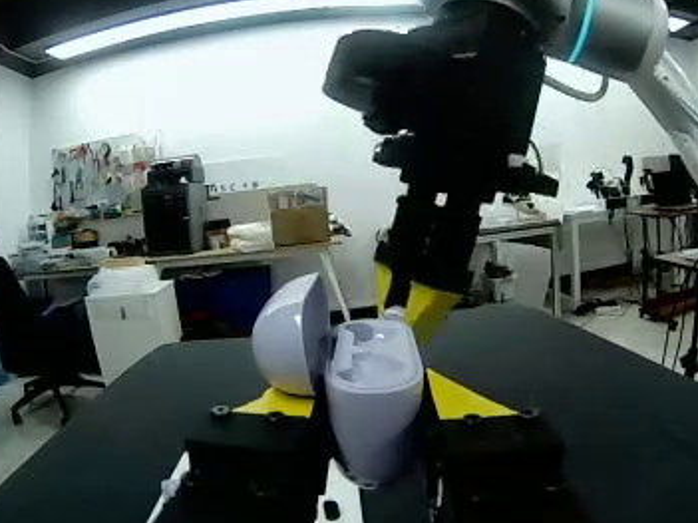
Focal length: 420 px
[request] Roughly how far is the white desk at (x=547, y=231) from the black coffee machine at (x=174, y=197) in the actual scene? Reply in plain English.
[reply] Estimated: 238.8 centimetres.
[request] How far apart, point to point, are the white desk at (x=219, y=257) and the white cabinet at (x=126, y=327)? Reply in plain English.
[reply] Estimated: 75.6 centimetres.
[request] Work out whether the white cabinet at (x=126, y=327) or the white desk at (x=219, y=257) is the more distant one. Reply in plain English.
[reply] The white desk lies farther out.
